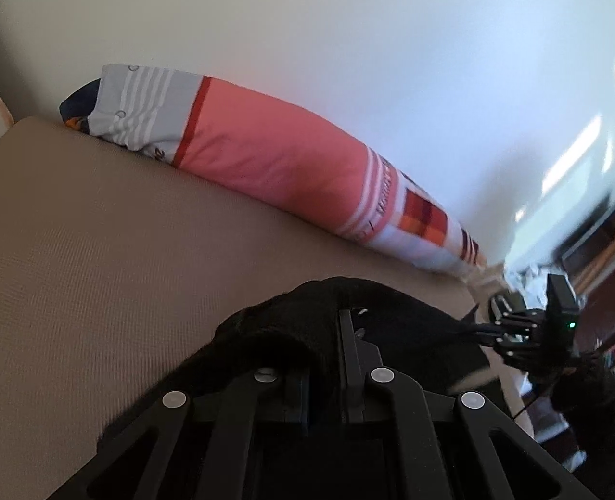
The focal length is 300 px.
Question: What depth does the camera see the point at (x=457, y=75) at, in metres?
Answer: It's about 0.433 metres away.

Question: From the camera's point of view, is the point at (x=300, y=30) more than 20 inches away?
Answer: No

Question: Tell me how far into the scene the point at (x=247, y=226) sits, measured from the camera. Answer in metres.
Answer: It's roughly 0.397 metres from the lens.

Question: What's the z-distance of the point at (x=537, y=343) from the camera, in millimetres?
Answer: Looks like 293 millimetres.

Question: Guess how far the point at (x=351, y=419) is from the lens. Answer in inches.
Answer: It's about 2.5 inches away.

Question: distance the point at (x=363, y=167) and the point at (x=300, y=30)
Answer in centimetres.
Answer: Approximately 24.0 centimetres.

